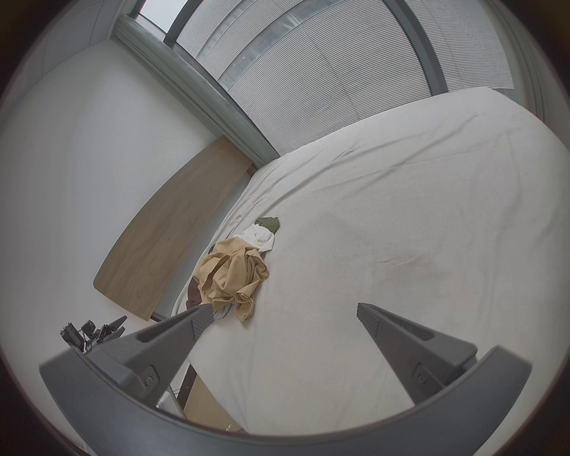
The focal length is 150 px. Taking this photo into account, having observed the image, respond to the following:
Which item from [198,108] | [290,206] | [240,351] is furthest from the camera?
[198,108]

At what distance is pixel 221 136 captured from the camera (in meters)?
1.202

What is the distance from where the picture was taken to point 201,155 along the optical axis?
105.1 cm

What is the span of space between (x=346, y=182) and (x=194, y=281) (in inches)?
28.89

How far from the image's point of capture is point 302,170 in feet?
2.550

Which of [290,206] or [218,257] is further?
[290,206]

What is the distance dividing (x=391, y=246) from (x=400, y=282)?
0.256ft

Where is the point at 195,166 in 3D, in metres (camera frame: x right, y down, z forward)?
(-0.669, -0.461, 1.007)

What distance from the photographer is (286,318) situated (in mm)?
324

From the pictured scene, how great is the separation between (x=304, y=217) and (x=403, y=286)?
0.361m

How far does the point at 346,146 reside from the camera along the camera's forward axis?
66.4 centimetres

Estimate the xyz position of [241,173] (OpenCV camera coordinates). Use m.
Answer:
(-0.381, -0.488, 1.303)

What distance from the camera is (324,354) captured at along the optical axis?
225 mm

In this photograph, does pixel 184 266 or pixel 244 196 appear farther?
pixel 244 196

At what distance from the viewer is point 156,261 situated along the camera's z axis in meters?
0.743

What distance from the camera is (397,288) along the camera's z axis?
0.222 meters

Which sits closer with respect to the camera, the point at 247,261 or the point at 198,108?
the point at 247,261

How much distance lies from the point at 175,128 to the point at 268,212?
1.133m

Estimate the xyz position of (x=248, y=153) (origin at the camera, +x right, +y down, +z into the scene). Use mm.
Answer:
(-324, -686, 1301)

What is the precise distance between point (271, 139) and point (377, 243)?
4.300ft

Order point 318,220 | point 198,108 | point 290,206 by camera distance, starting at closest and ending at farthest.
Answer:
point 318,220 < point 290,206 < point 198,108

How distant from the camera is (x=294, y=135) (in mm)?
1170

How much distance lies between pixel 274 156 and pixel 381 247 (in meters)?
1.249
